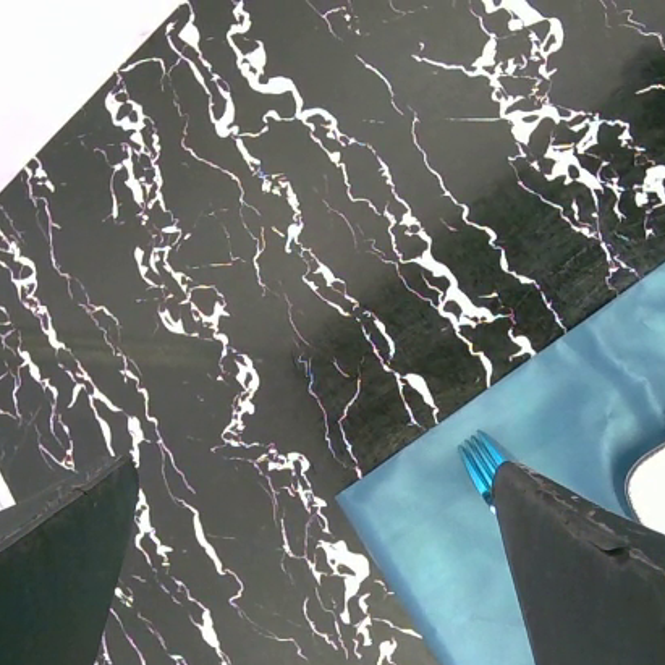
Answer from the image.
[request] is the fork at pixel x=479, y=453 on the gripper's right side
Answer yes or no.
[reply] yes
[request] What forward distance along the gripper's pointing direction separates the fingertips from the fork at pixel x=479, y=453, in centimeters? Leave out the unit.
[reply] 14.5
